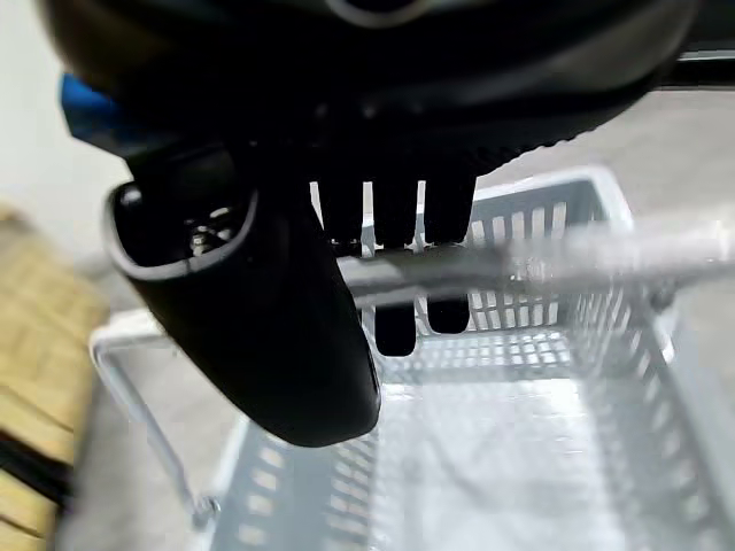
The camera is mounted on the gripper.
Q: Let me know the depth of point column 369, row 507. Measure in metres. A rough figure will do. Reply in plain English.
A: Looks like 0.35 metres.
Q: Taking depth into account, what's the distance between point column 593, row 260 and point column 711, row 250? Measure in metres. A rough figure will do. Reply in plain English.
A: approx 0.03 metres
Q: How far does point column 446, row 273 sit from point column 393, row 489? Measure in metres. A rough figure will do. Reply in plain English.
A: Roughly 0.33 metres in a straight line.
